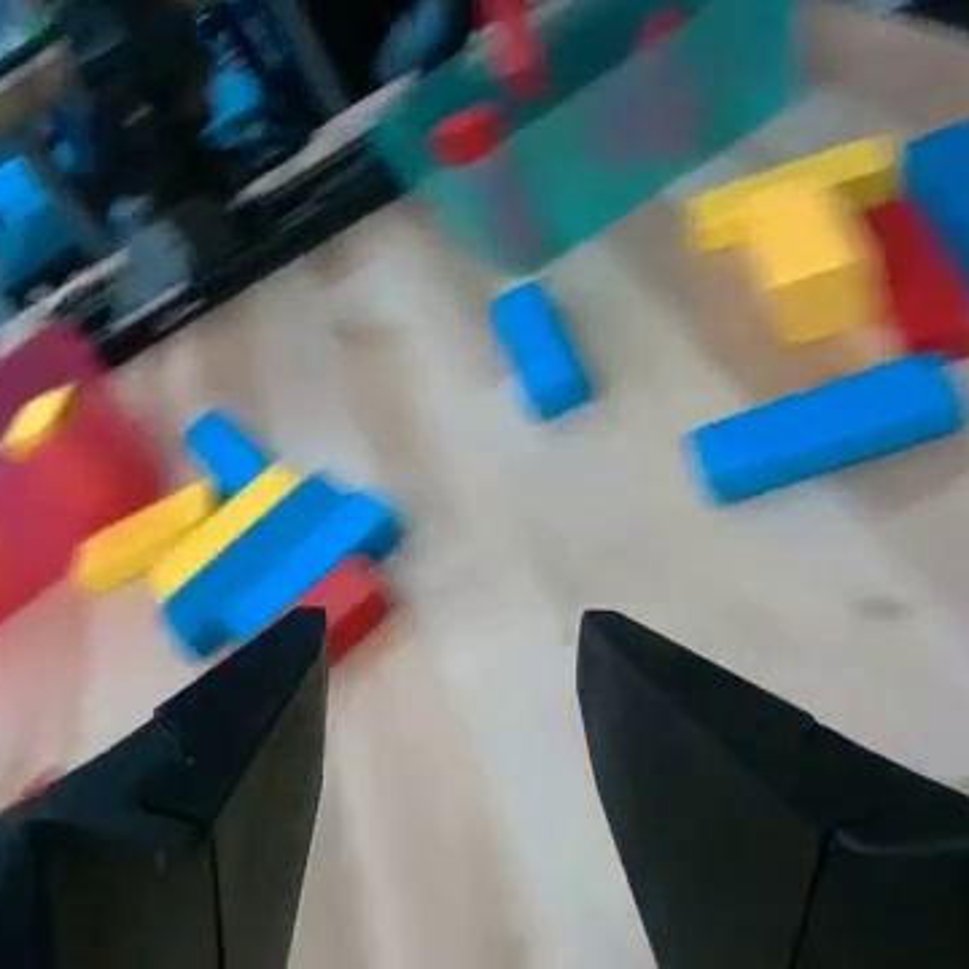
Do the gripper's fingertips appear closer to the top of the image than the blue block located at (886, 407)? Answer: No.
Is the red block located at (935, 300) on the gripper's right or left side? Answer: Right.
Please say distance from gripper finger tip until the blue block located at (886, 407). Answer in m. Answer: 0.213 m.
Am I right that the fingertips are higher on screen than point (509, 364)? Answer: No.
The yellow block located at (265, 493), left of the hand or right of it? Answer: Left.
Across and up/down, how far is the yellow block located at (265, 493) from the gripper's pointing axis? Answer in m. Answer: 0.060 m left; 0.075 m down.
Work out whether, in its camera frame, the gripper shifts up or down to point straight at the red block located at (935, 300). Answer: Up.
